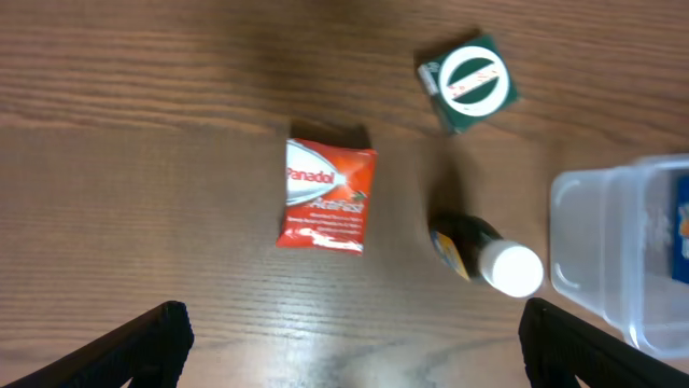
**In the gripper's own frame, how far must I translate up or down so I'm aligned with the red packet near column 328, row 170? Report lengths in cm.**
3.1 down

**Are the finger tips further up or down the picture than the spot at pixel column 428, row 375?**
Up

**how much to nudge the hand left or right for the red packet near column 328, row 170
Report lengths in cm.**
1.4 to the left

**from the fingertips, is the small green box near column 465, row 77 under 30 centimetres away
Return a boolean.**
True

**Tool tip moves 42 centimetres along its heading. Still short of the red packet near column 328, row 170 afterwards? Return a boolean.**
False

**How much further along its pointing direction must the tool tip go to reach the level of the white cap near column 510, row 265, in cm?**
9.8

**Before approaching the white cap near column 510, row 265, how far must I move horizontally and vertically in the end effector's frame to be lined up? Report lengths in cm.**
9.8 to the right, 5.7 down

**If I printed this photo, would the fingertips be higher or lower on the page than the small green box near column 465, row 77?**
Lower

